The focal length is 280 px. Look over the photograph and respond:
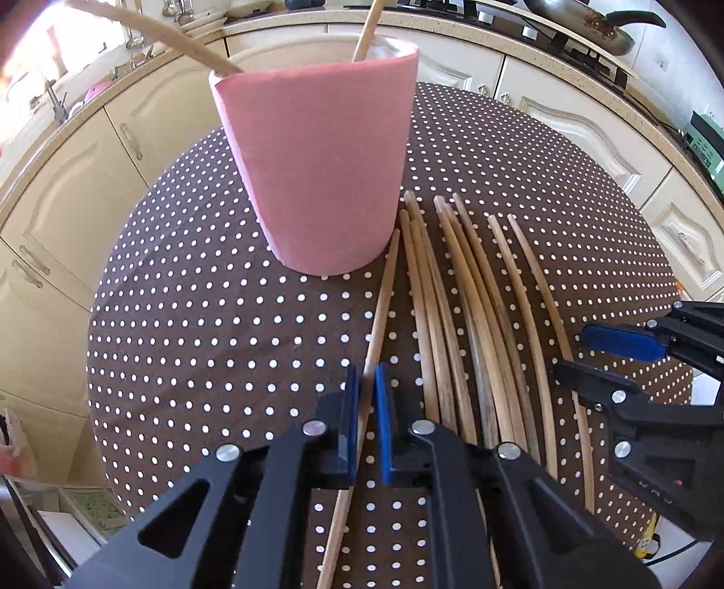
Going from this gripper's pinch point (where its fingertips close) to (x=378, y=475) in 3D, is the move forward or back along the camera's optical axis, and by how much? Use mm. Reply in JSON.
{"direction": "back", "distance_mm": 23}

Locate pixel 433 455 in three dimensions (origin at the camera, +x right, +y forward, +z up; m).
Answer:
(0.019, 0.067, -0.042)

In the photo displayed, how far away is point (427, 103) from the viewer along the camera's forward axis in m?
0.24

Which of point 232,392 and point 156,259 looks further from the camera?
point 156,259

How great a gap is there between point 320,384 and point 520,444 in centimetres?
10.2

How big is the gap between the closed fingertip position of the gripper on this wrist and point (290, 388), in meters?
0.04

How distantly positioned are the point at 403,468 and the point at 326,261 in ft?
0.32

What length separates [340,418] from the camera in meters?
0.09

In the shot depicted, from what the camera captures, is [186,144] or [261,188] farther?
[186,144]

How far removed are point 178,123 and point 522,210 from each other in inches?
34.80

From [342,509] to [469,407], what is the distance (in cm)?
7.4

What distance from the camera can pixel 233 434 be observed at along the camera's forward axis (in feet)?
0.36

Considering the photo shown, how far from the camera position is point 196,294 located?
0.462ft

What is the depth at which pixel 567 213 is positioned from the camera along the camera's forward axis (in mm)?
178

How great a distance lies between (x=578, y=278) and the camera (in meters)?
0.15

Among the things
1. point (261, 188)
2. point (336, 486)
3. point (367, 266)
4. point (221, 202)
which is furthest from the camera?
point (221, 202)

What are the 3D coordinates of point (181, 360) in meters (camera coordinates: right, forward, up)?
(-0.098, 0.124, -0.031)

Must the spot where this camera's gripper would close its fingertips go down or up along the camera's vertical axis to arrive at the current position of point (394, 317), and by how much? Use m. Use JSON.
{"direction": "up", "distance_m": 0.028}

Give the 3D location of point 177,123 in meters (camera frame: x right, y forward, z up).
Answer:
(-0.545, 0.544, 0.521)

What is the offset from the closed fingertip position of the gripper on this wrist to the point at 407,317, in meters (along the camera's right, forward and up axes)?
(0.022, 0.008, 0.028)

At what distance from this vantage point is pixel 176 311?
13.6 centimetres

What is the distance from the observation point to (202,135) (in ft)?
2.14

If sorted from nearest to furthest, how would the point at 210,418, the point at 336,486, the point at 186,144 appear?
the point at 336,486 → the point at 210,418 → the point at 186,144

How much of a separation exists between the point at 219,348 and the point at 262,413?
0.04m

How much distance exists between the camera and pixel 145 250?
156 millimetres

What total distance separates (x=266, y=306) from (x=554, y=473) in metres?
0.18

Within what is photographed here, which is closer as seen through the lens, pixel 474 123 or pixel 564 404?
pixel 564 404
